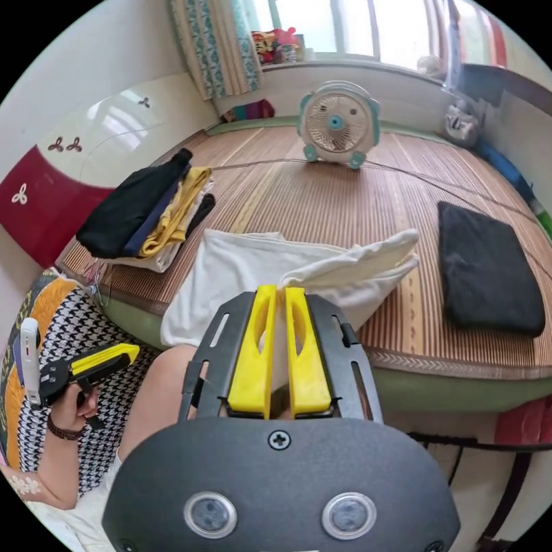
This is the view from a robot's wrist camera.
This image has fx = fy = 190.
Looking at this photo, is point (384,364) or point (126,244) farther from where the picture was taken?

point (126,244)

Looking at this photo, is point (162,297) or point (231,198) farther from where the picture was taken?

point (231,198)

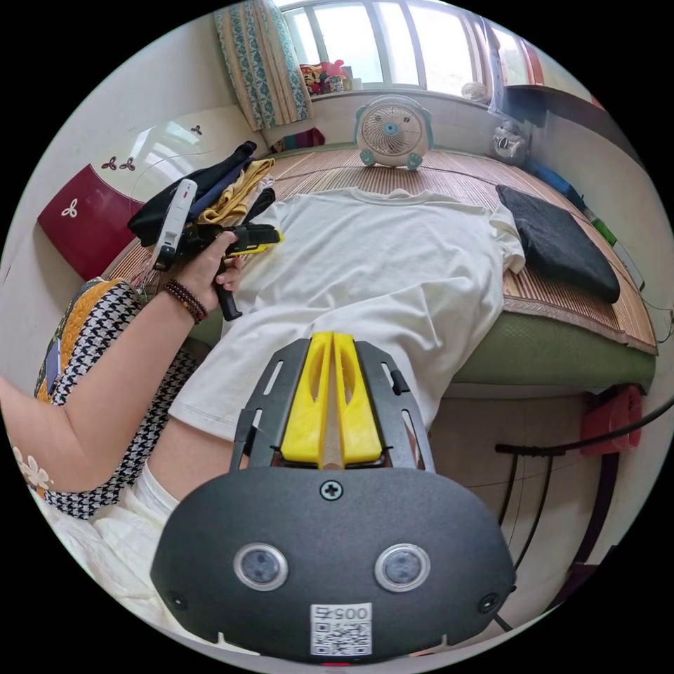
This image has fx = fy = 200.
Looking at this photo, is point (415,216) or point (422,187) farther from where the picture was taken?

point (422,187)

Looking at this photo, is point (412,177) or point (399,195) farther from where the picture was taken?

point (412,177)

